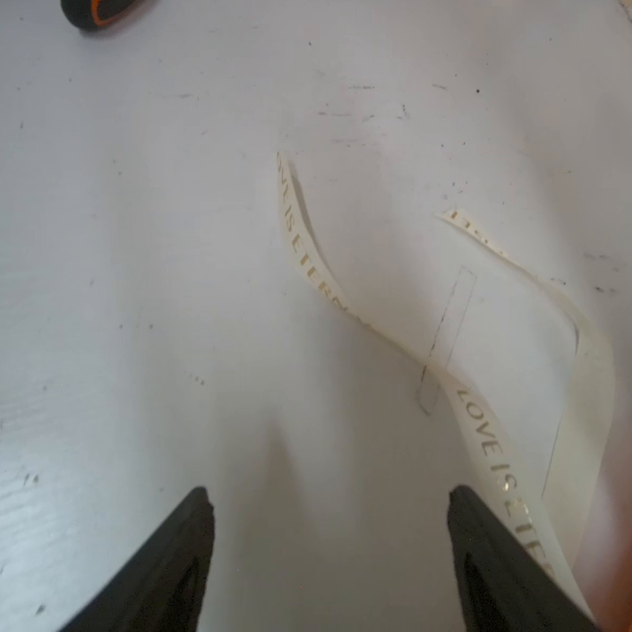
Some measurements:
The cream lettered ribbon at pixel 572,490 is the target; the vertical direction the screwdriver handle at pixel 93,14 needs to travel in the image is down.
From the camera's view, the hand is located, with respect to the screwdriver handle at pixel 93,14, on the right.
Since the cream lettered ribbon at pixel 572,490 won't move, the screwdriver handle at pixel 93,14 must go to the right in the image to meet it.
